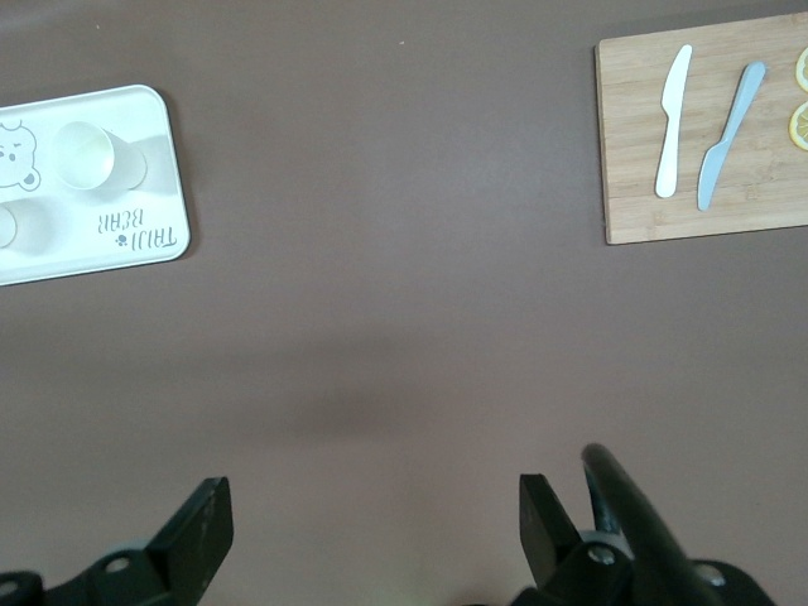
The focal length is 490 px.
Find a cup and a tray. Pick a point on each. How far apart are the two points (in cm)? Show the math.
Cup: pixel (94, 158), depth ≈ 62.6 cm
Tray: pixel (71, 230), depth ≈ 64.0 cm
Offset across the image ≈ 9.9 cm
Depth offset = 64.0 - 62.6 = 1.4 cm
Distance = sqrt(offset across the image^2 + depth offset^2) = sqrt(9.9^2 + 1.4^2) = 10.0 cm
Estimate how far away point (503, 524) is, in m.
0.66
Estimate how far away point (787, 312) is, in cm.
60.1
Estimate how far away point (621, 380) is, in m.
0.62
